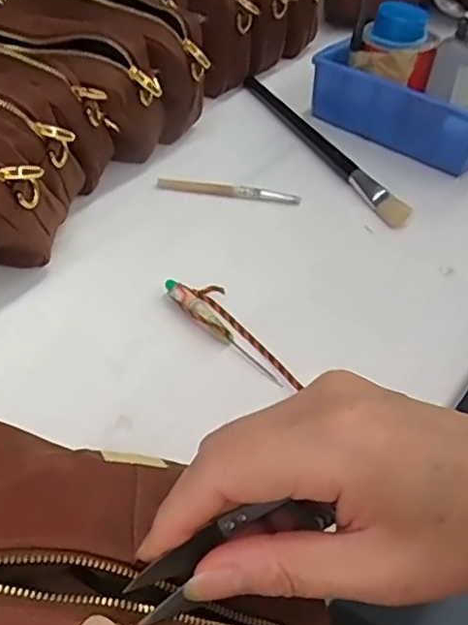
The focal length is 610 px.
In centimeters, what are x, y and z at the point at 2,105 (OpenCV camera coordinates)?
(-16.3, -14.5, 43.1)

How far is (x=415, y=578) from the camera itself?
17.6cm

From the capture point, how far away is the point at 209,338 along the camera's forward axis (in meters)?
0.43

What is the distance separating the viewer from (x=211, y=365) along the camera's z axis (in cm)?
42.0

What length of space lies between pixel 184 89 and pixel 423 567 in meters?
0.52

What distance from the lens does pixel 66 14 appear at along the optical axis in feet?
1.81

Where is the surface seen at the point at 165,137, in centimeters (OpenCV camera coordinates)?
(-6.9, -17.5, 61.7)

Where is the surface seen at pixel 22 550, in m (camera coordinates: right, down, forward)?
(-0.067, 0.076, 0.189)

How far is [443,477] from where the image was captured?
0.572ft

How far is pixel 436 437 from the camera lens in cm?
18.5

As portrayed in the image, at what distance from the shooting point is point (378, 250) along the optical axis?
1.729ft

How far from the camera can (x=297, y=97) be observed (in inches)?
27.59

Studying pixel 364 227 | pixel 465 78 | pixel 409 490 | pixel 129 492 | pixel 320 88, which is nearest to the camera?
pixel 409 490

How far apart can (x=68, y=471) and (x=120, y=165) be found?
429 mm

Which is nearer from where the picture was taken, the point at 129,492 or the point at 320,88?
the point at 129,492

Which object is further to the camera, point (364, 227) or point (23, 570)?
point (364, 227)

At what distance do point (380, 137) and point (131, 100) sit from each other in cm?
26.9

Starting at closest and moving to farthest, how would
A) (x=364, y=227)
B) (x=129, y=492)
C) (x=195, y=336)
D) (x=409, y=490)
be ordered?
(x=409, y=490)
(x=129, y=492)
(x=195, y=336)
(x=364, y=227)

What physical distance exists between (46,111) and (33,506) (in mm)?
339

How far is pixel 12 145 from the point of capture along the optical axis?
0.42m

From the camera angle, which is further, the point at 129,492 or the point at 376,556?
the point at 129,492

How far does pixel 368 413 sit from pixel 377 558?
0.04m

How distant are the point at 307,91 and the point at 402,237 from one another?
262 millimetres
